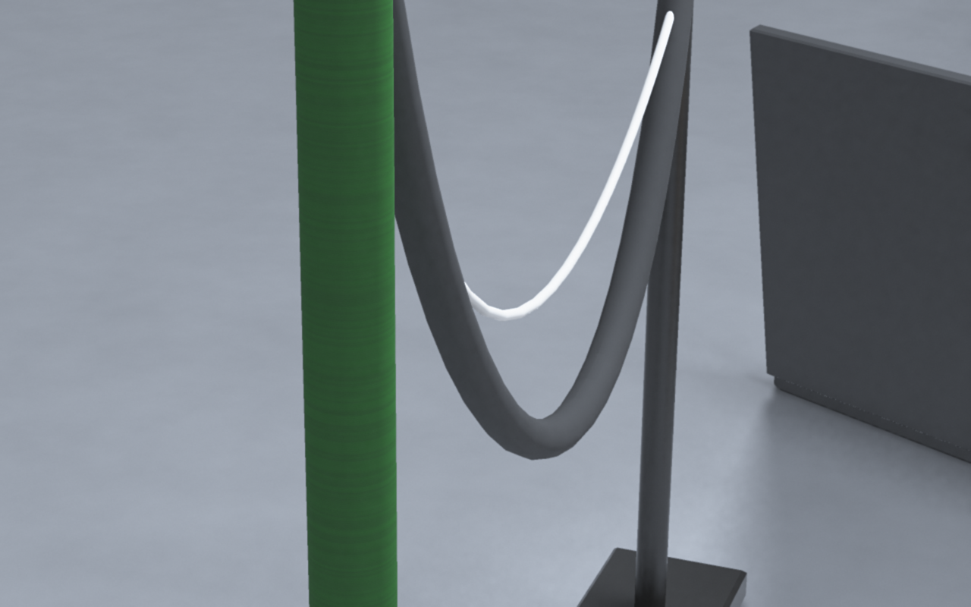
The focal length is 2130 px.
Measured from the camera, the point at (944,328) is 102.9 cm away.
As for the point at (875,349) and the point at (310,331), the farther away is the point at (875,349).
The scene depth at the point at (944,259) is 101.1 cm.
Measured in 3D, the distance from the point at (575,132) to the point at (472,599) is 67.2 cm.
Looking through the camera, the point at (472,599) is about 93.0 cm away.
Measured from the camera, the point at (575,132) is 154.8 cm away.
The range from the camera to the point at (31,53) is 172.9 cm.
